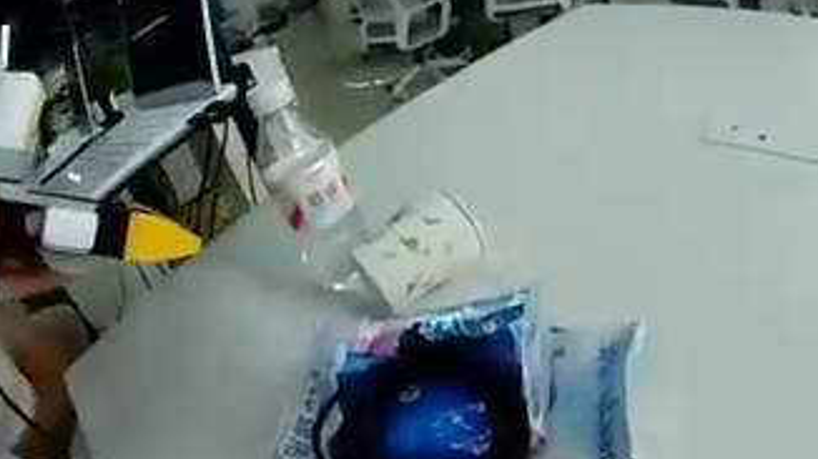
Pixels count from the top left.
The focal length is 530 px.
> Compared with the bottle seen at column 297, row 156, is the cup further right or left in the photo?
right
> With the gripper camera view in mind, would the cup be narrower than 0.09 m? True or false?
true
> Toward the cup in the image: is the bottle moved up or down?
down
